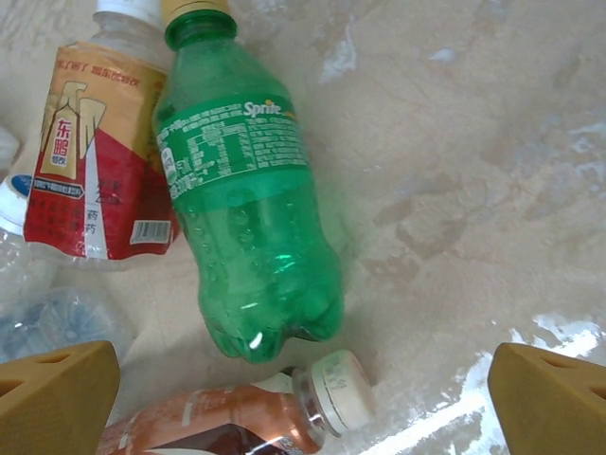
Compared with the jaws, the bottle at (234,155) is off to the left.
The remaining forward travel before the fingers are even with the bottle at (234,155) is 6.2 centimeters.
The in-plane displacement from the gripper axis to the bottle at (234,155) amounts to 2.5 centimeters to the left and 3.4 centimeters up.
